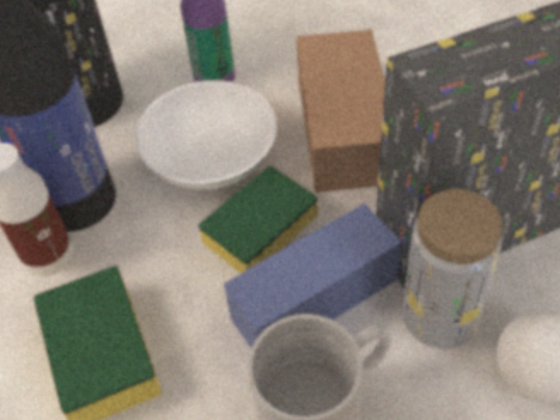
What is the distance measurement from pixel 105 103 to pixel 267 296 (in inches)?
12.10

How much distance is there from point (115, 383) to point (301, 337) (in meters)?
0.142

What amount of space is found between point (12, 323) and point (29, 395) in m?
0.070

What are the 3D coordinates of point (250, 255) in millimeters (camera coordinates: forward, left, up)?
(636, 25, -38)

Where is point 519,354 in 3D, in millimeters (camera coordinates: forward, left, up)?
(537, -172, -103)

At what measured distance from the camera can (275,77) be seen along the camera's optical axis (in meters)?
0.811

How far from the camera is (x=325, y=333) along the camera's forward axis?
542 millimetres

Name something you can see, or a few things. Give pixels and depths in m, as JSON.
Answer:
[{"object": "sponge", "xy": [94, 347], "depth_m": 0.582}, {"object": "box", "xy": [506, 116], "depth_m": 0.504}]

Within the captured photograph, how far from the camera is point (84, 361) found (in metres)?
0.576

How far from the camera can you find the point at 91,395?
55.9 centimetres

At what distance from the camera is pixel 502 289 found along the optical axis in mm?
634

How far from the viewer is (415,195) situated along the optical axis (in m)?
0.539

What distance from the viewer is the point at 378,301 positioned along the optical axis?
0.634 metres

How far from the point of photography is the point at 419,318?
57.9cm
